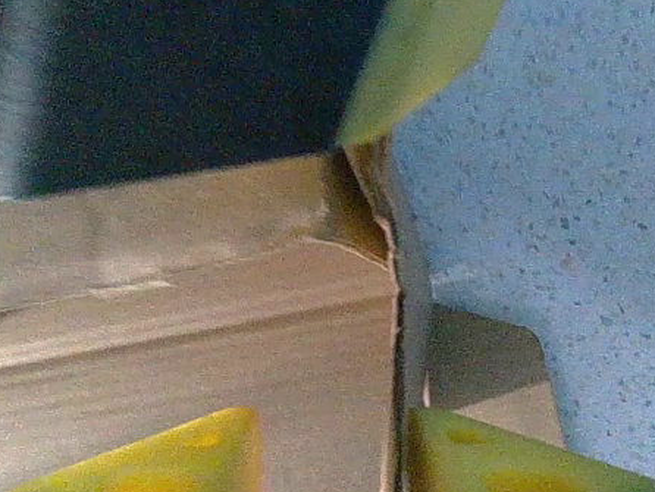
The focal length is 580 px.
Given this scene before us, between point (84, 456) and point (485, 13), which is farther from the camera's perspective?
point (84, 456)

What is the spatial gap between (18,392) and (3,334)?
0.029 m

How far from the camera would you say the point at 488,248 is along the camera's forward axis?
0.760ft

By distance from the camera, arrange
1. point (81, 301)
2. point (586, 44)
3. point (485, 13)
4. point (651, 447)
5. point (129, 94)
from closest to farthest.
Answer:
1. point (129, 94)
2. point (485, 13)
3. point (651, 447)
4. point (586, 44)
5. point (81, 301)

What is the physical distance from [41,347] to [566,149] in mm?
247

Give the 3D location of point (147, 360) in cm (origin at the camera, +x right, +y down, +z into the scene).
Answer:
(-7.9, 5.0, 25.4)

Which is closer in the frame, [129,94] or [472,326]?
[129,94]

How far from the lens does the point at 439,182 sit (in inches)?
9.42

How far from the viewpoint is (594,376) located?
21.7cm

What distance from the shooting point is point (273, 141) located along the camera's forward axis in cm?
6.0

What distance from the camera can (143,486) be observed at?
2.84 inches

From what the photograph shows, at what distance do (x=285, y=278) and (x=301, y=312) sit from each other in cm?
1.6

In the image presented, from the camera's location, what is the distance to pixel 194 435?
8.1 centimetres

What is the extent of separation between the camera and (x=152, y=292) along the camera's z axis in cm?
25.9

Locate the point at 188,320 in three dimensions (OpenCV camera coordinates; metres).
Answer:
(-0.061, 0.033, 0.253)

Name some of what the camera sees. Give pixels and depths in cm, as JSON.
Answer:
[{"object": "box", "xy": [146, 335], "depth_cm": 25.6}]

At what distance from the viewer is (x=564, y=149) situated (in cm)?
23.1

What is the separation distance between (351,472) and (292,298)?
0.073 m
